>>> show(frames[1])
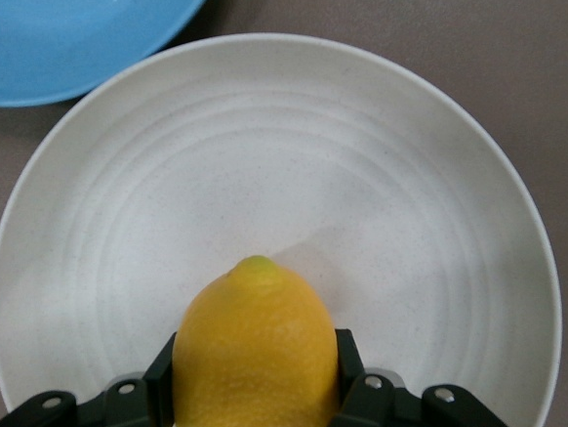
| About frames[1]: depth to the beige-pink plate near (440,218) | 6.0 inches. |
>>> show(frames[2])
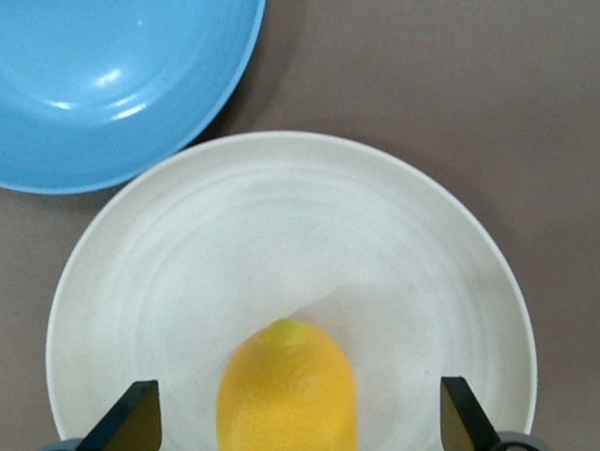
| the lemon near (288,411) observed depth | 7.4 inches. |
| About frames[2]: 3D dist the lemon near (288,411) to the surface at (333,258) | 2.9 inches. |
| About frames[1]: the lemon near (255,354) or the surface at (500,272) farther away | The surface at (500,272). |
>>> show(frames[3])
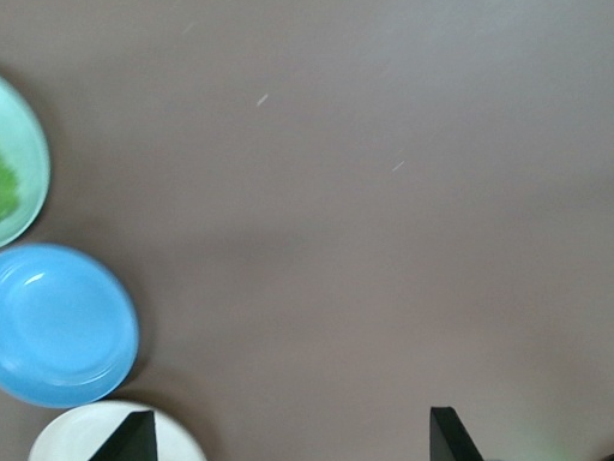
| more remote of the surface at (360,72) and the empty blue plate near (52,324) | The empty blue plate near (52,324). |
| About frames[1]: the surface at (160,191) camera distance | 6.5 inches. |
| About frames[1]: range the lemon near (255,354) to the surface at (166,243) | 2.9 inches. |
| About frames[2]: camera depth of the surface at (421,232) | 8.4 inches. |
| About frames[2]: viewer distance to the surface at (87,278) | 8.6 inches. |
